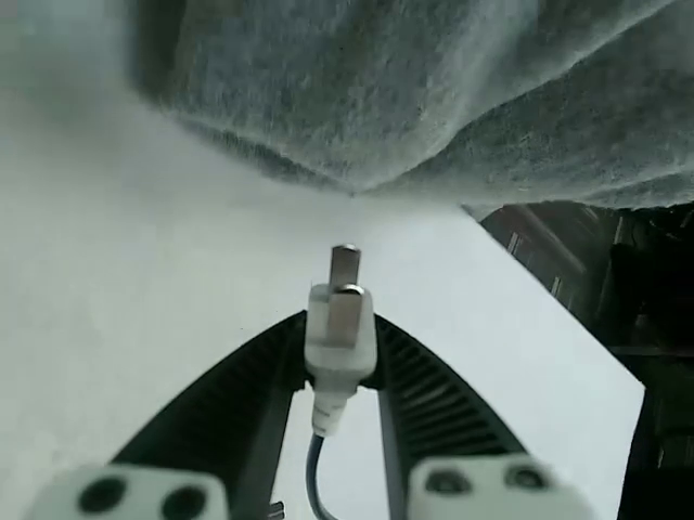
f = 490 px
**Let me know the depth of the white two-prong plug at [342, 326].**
I'd estimate 11.7 cm.

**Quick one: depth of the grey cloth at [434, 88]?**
Estimated at 19.5 cm.

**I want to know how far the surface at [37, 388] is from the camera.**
Its depth is about 24.7 cm.

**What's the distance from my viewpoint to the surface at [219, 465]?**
The depth is 8.2 cm.

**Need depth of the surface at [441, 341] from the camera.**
Somewhere near 37.7 cm.

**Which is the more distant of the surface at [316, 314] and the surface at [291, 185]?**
The surface at [291, 185] is deeper.

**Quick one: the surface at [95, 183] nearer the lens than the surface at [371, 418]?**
yep

